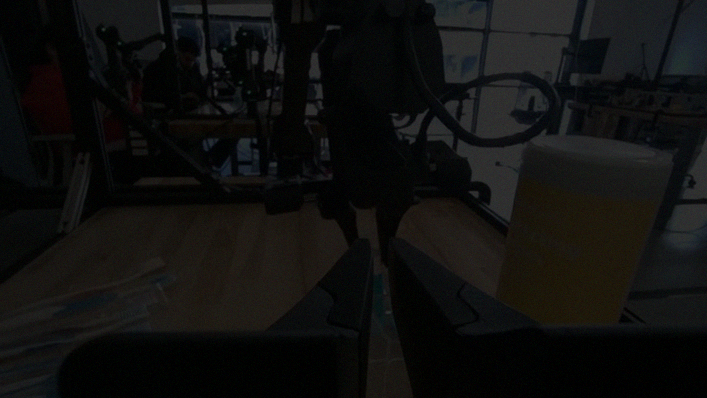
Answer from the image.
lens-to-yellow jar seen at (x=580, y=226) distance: 27 cm
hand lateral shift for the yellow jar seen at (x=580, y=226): 16 cm right
